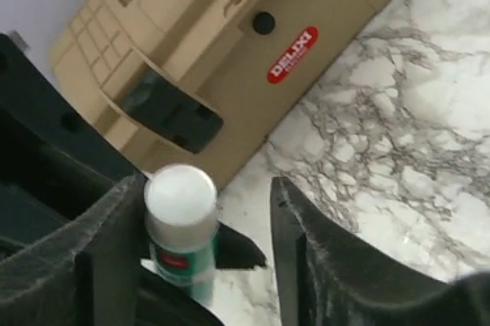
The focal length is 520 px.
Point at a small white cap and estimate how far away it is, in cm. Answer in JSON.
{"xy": [180, 195], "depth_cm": 13.2}
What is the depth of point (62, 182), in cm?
17.4
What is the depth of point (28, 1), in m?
0.663
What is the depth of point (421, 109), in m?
0.520
